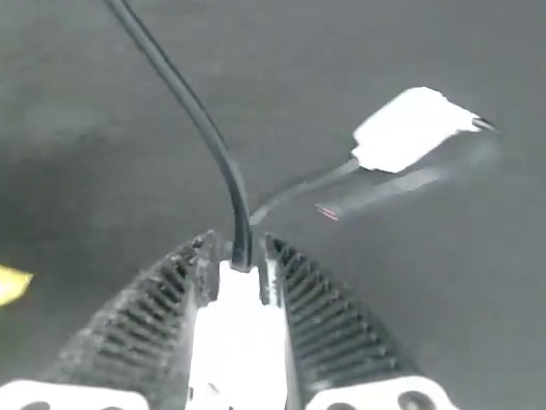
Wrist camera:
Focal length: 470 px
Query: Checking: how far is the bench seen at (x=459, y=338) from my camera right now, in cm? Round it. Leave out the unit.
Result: 33
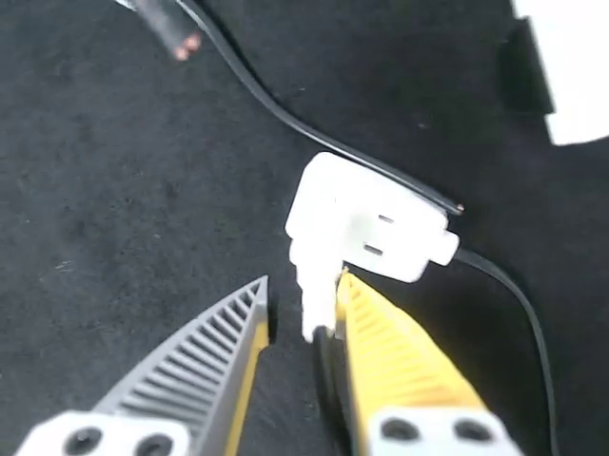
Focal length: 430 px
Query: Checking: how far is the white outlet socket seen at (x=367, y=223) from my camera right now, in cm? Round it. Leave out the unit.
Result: 14
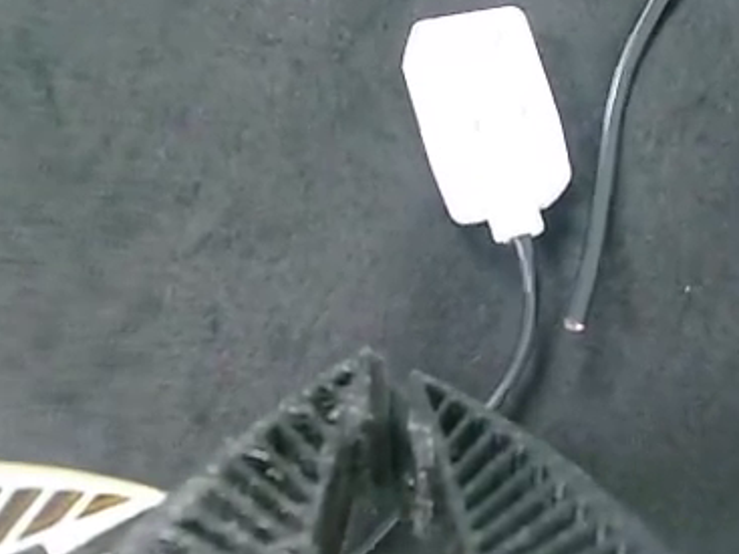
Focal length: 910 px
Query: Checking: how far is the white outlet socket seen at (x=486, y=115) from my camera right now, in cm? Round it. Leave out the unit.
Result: 20
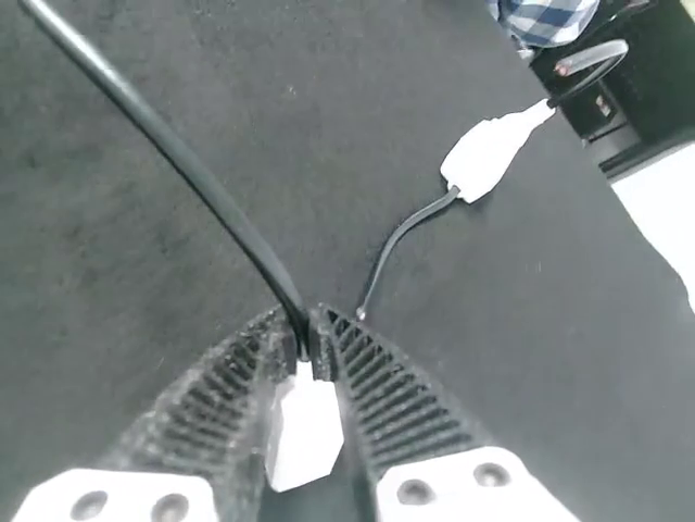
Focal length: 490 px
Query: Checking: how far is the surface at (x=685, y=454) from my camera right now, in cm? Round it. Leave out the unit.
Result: 31
